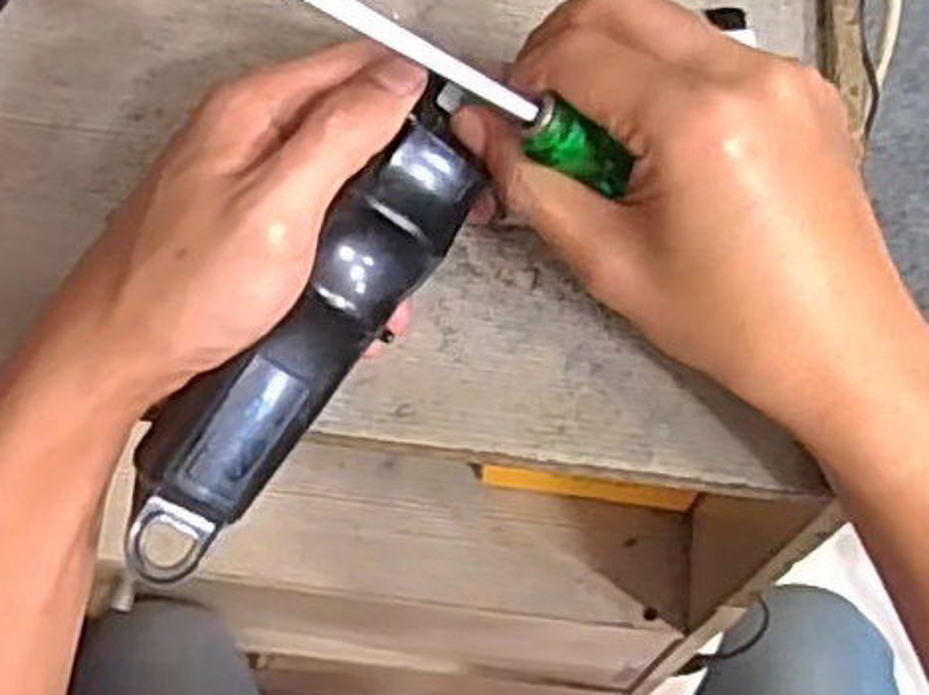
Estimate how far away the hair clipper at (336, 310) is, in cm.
34.5
